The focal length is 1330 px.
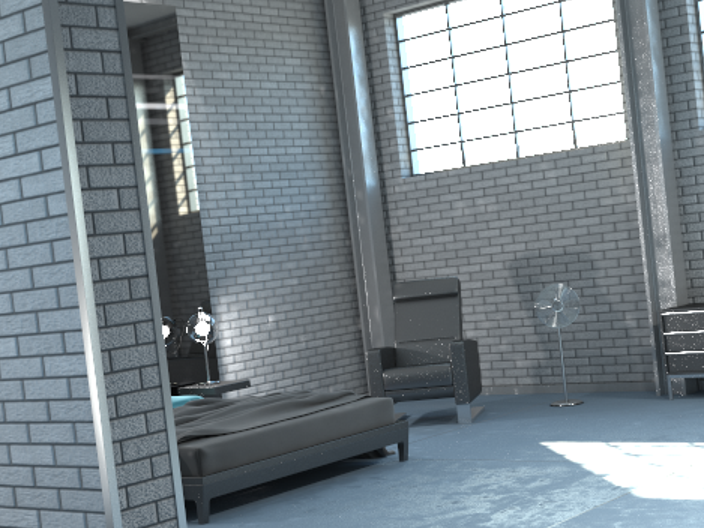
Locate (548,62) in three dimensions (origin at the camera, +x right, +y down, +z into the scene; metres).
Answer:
(1.64, -1.69, 11.48)

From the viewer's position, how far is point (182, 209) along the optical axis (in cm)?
1050

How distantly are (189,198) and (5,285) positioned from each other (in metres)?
6.33

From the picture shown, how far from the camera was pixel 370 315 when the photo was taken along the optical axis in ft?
40.4

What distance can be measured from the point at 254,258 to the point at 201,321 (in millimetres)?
1339

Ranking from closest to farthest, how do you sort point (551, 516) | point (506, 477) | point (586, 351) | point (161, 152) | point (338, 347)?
point (551, 516), point (506, 477), point (161, 152), point (586, 351), point (338, 347)

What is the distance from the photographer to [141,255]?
4.23 metres

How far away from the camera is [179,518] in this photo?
4252 millimetres

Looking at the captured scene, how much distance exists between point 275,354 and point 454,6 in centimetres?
346

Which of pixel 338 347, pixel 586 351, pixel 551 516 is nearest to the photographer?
pixel 551 516

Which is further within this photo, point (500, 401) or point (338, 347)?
point (338, 347)

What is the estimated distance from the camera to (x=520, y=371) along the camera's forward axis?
1163 centimetres

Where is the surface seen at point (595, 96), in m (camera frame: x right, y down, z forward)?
(1.98, -1.37, 11.25)

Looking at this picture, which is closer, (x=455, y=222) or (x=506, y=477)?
(x=506, y=477)

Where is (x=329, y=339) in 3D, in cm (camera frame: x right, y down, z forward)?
(-21, 69, 1203)

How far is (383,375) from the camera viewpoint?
10195 millimetres

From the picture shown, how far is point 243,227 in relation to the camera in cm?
1126

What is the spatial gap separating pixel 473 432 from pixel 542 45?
3670 millimetres

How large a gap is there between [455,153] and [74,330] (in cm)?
831

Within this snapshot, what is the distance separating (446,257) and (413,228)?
1.41ft

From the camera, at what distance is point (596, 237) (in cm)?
1110

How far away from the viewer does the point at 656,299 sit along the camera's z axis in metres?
10.6

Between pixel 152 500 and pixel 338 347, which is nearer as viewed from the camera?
pixel 152 500
